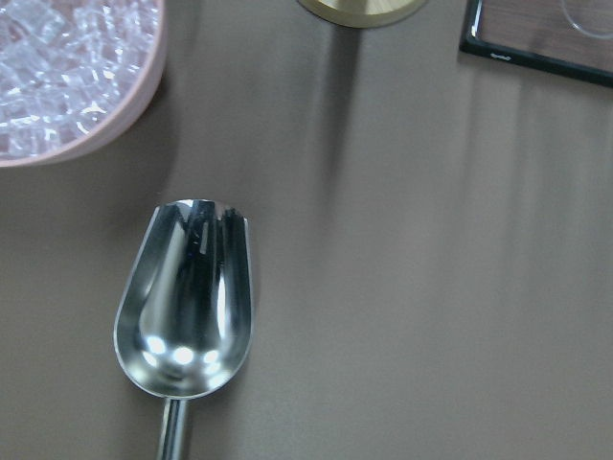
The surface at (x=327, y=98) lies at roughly 37 cm from the camera.
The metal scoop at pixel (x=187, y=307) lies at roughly 33 cm from the camera.
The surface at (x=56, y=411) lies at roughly 35 cm from the camera.
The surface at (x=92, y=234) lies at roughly 36 cm from the camera.
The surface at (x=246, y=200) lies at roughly 36 cm from the camera.
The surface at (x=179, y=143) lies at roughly 36 cm from the camera.
